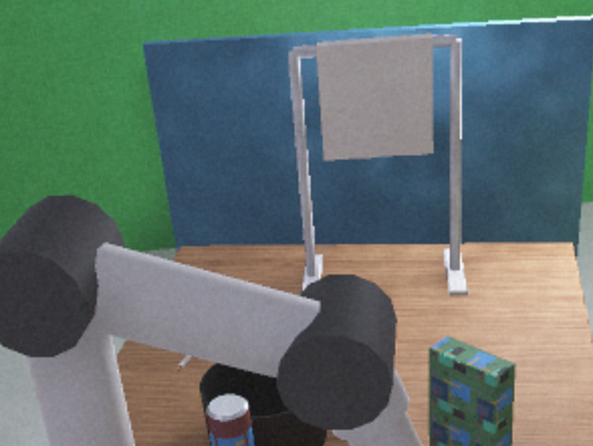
1. From the camera, how far is the box near 470,408?
[1] 1.13 meters [2] 2.39 meters
[1]
2. How much distance separates the camera from the point at 178,190?
[1] 1.82 meters [2] 1.04 meters
[1]
3. So how much further back is the point at 192,229 than the point at 404,107, then?
[1] 0.32 meters [2] 0.64 meters
[1]
